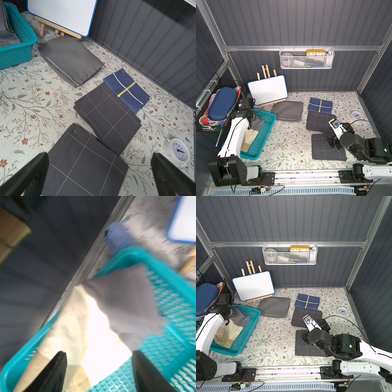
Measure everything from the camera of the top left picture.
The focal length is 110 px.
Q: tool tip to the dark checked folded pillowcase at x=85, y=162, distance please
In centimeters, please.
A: Around 27.7 cm.
